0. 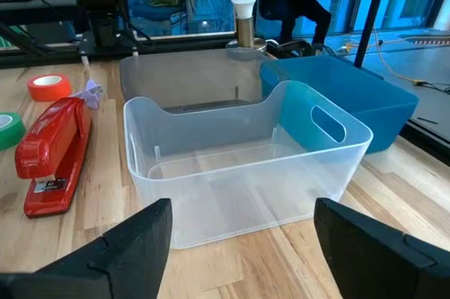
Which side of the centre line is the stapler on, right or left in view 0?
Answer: left
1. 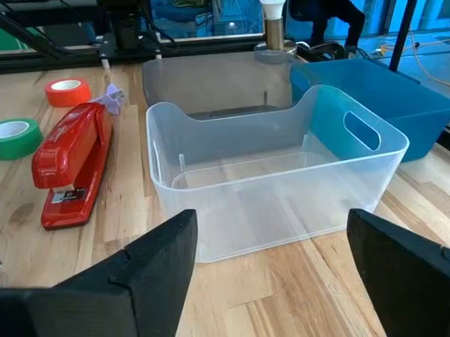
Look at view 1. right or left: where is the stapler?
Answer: left
